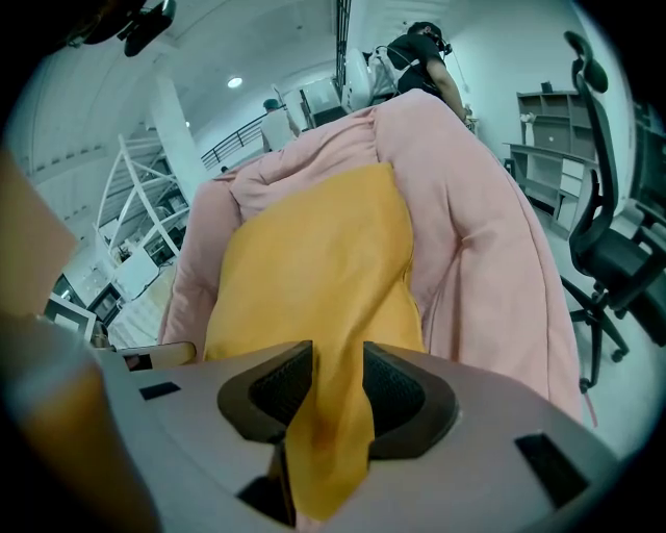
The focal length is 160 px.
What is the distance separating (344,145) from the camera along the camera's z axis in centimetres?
25.5

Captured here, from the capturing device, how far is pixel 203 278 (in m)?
0.29

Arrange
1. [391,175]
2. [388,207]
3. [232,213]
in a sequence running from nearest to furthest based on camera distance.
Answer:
[388,207] → [391,175] → [232,213]

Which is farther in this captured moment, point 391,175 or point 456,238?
point 391,175

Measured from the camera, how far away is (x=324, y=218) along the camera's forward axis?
18.9 cm

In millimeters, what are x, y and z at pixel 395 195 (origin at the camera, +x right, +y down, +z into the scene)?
(80, -94, 191)

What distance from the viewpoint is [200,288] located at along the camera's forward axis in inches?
11.33

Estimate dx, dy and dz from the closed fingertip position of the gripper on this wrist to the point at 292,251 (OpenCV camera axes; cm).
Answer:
(-4.5, -7.1, 7.8)

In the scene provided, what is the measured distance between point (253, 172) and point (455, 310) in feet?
1.46

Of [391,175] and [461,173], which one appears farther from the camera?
[391,175]

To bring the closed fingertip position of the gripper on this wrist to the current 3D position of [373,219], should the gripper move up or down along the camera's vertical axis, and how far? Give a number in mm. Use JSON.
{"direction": "up", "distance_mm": 106}

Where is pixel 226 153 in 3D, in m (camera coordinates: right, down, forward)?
(-4.249, -4.358, 4.583)

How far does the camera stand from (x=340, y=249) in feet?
0.54

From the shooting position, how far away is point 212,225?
1.056ft

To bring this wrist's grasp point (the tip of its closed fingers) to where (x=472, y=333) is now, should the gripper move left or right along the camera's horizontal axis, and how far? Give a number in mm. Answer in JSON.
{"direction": "right", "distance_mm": 125}

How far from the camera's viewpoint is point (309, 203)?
8.39 inches

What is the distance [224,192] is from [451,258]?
1.685 feet

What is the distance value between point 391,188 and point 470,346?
202 mm

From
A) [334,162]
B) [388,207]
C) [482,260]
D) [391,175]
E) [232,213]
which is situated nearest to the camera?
[482,260]

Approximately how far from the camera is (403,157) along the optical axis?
19.8 cm

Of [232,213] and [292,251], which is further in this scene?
[232,213]

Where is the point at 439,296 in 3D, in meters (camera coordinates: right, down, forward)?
(0.117, 0.034, 0.158)

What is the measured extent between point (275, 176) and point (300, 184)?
6.8 cm

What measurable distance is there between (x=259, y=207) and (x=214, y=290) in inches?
8.46

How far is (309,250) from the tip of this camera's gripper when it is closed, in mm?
102

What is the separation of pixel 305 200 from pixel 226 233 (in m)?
0.25

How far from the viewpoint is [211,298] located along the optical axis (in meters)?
0.30
